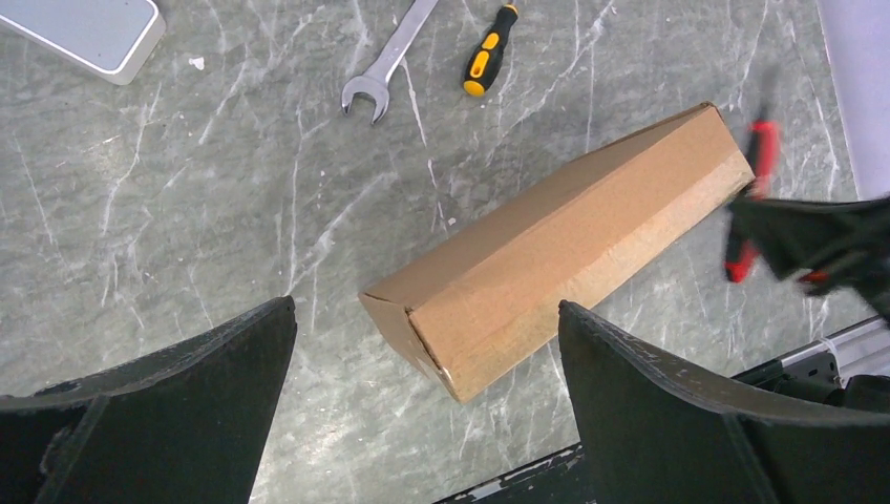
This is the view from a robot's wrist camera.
1. With scissors working up from the picture's bottom, which of the red-and-black utility knife at (740, 244) or the wrench at (368, 84) do they reach first?
[1] the wrench
[2] the red-and-black utility knife
[2]
2. Reading the picture as a north-up map, is the red-and-black utility knife at (740, 244) further south than the screwdriver at (483, 67)?
[1] yes
[2] no
[1]
3. If you're looking at the wrench at (368, 84) in the image and want to look at the red-and-black utility knife at (740, 244) next, which way do you shift your gaze, right or left?
[1] left
[2] right
[2]
4. If the gripper must move toward the red-and-black utility knife at (740, 244), should it shift left or right in the camera image?
[1] left
[2] right
[2]
5. When the gripper slides sideways to push the screwdriver at (483, 67), which side of the gripper leads, left or right, from the camera's view?
[1] left
[2] right
[2]
